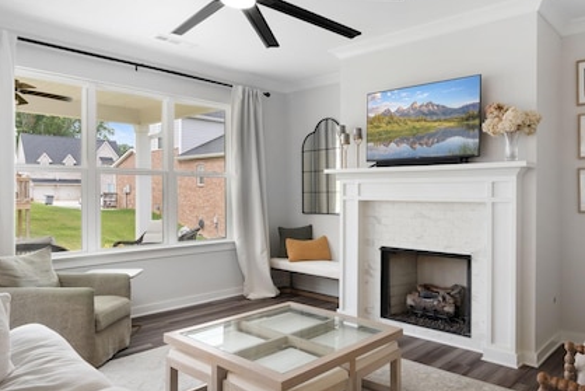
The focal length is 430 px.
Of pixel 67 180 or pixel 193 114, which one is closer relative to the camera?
pixel 67 180

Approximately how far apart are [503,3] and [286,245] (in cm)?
356

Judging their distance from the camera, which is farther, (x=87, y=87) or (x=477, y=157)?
(x=87, y=87)

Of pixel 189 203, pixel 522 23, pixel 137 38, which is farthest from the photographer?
pixel 189 203

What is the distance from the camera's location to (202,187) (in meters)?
5.22

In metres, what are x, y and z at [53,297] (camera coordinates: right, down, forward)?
(-1.56, 0.68, 3.11)

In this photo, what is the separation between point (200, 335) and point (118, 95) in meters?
3.00

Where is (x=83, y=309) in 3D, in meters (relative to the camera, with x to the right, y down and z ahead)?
(-1.38, 0.76, 3.13)

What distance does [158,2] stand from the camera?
133 inches

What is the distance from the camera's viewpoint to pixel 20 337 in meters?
2.29

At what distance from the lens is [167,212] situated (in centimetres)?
494

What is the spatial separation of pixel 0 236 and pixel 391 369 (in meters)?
3.20

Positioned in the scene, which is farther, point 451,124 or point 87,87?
point 87,87

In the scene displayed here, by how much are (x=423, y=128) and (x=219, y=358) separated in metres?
2.39

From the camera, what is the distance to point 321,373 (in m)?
2.06

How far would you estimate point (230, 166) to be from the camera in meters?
5.36

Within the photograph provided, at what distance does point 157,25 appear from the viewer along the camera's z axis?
3.89 metres

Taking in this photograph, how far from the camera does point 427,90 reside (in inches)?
137

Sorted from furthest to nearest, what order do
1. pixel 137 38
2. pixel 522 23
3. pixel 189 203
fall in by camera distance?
pixel 189 203
pixel 137 38
pixel 522 23

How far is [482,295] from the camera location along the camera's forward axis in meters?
3.23

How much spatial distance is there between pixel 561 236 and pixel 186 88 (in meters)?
4.08

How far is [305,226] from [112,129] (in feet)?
8.00

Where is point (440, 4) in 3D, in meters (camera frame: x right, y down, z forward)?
(1.13, -1.45, 3.13)
